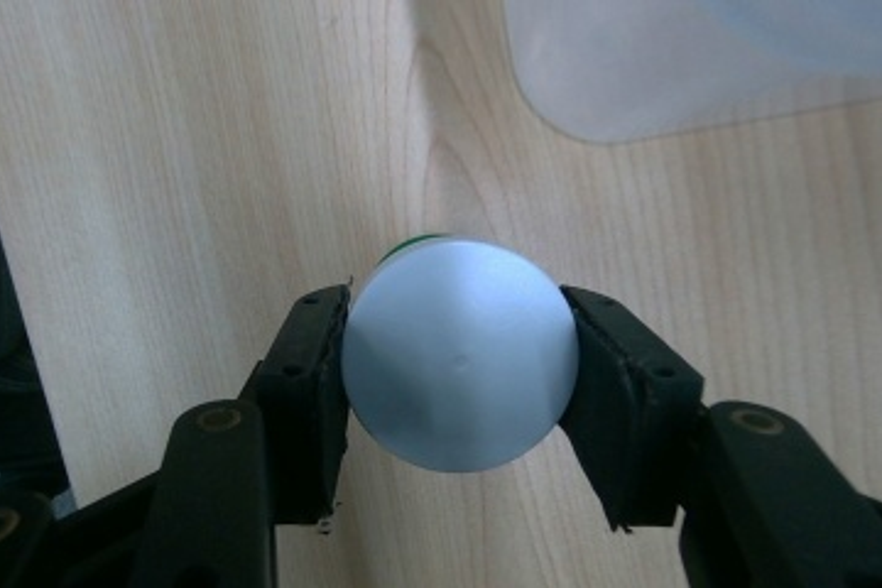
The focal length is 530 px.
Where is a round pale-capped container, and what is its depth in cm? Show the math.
Location: (456, 356)
Edges: (344, 333), (575, 379)
Size in the image = √((575 − 344)² + (379 − 333)²) = 236 px
True size ≈ 3.9 cm
Depth = focal length × true size ÷ size in the image = 530 × 3.9 ÷ 236 = 8.8 cm
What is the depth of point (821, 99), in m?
0.156
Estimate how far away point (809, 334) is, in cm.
16.5
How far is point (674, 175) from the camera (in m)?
0.158
